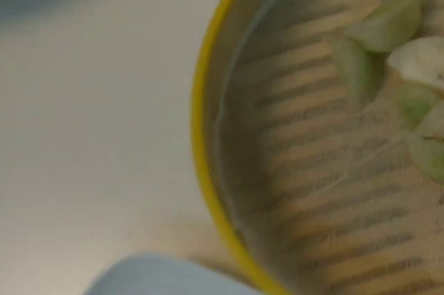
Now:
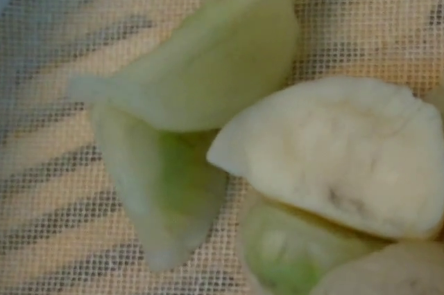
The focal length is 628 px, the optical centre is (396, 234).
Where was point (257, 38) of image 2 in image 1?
[407, 18]
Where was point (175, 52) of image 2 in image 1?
[378, 19]
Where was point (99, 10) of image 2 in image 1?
[326, 0]
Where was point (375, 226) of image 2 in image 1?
out of view
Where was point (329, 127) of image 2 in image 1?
[436, 53]
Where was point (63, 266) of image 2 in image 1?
[307, 108]
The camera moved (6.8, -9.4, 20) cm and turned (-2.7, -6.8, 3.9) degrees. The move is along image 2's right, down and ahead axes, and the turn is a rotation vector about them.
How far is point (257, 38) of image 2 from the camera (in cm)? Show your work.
Same point in image 1: (407, 18)
Lens distortion: small
Corrected for the turn = (407, 18) rotated by (2.7, 6.8, -3.9) degrees = (467, -20)
Shift in x = 467 - 257 = 210 px
Pixels from centre = 467 - 396 = 71 px
Depth = (focal length * move right - pixels from centre * move ahead) / shift = (628 * 6.8 - 71 * 20) / 210 = (4270.4 - 1420) / 210 = 2850.4 / 210 = 13.6 cm
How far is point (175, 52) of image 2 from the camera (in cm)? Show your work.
Same point in image 1: (378, 19)
Lens distortion: small
Corrected for the turn = (378, 19) rotated by (2.7, 6.8, -3.9) degrees = (437, -16)
Shift in x = 437 - 175 = 262 px
Pixels from centre = 437 - 396 = 41 px
Depth = (focal length * move right - pixels from centre * move ahead) / shift = (628 * 6.8 - 41 * 20) / 262 = (4270.4 - 820) / 262 = 3450.4 / 262 = 13.2 cm
